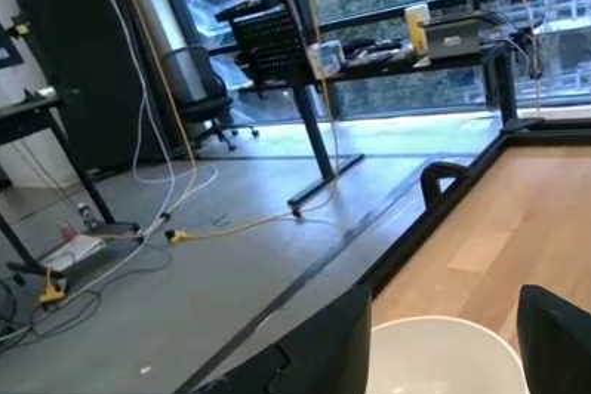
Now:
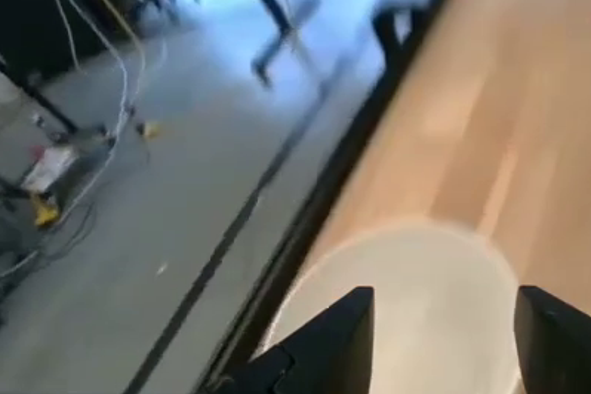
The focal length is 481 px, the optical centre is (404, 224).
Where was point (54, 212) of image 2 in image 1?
[60, 293]
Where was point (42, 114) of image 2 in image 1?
[88, 203]
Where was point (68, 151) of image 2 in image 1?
[98, 240]
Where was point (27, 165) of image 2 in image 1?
[54, 245]
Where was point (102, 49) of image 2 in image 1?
[161, 161]
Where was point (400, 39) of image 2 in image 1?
[443, 192]
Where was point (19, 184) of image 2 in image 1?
[40, 260]
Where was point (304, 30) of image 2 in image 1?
[343, 182]
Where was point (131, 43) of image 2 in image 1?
[187, 161]
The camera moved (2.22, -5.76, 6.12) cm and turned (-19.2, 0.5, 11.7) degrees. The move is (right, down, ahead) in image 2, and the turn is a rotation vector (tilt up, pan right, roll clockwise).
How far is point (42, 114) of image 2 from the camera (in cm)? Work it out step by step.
Same point in image 1: (88, 203)
Lens distortion: small
With the camera's turn undone = (88, 203) rotated by (19.2, -0.5, -11.7) degrees = (51, 105)
Parallax in x = 51 - 42 = 9 px, too small to triangulate
Estimated depth ≈ 323.0 cm
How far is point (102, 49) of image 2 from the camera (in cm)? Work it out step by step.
Same point in image 1: (161, 161)
Lens distortion: small
With the camera's turn undone = (161, 161) rotated by (19.2, -0.5, -11.7) degrees = (108, 42)
Parallax in y = 42 - 49 = -7 px, too small to triangulate
Estimated depth ≈ 373.1 cm
